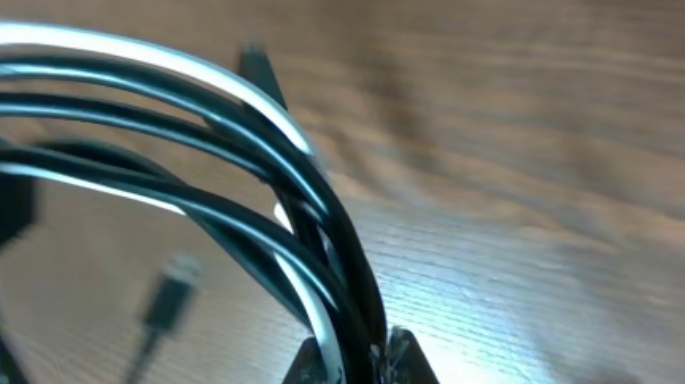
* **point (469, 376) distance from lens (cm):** 26
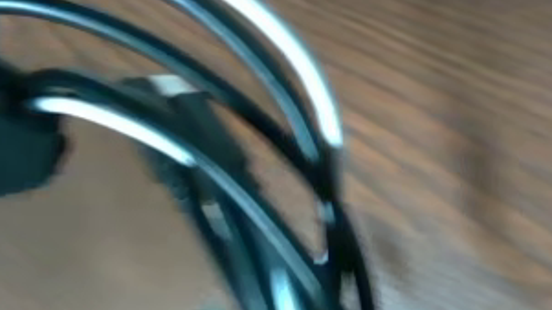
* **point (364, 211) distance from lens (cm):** 30
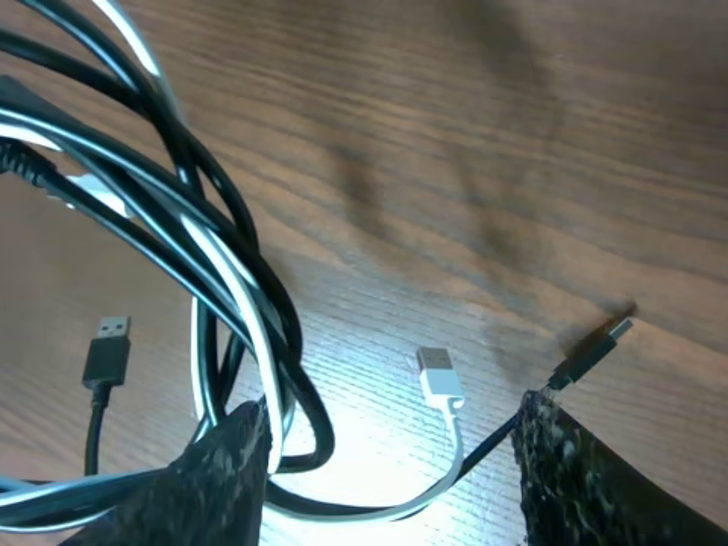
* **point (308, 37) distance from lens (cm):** 27
